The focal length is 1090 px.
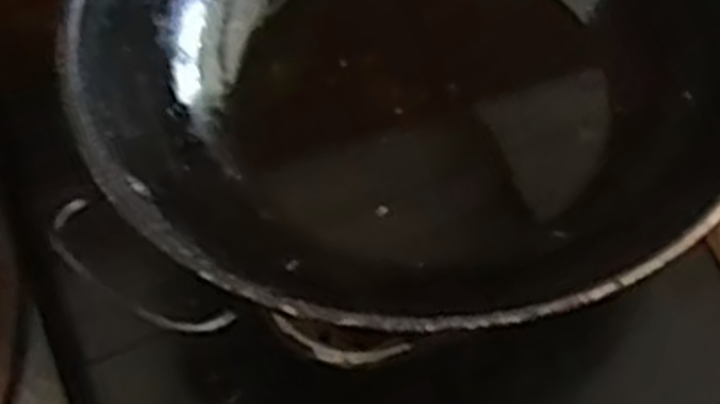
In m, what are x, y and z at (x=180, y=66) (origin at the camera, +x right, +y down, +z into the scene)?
(-0.080, -0.060, 0.487)

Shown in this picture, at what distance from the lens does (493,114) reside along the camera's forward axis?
567 mm

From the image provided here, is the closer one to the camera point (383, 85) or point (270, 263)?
point (270, 263)

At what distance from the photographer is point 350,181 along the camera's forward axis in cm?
53.9

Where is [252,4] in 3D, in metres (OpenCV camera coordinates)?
(-0.049, -0.091, 0.502)

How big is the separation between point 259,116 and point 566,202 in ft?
0.524

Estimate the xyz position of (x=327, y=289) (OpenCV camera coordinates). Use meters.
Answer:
(-0.014, 0.039, 0.486)

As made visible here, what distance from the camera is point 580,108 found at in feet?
1.823

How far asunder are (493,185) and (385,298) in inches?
3.48

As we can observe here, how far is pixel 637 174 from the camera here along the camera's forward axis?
51.6 centimetres

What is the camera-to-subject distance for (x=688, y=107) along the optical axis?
51.9 cm

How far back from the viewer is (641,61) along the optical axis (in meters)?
0.527

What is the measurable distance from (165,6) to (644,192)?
0.823 feet

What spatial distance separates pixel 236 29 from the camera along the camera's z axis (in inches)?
19.74

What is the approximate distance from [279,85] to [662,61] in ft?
0.637

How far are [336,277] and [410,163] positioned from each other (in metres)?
0.084

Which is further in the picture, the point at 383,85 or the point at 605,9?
the point at 383,85

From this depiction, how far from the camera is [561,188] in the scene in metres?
0.526

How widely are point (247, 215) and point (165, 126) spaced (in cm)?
5.7

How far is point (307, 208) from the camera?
525 mm
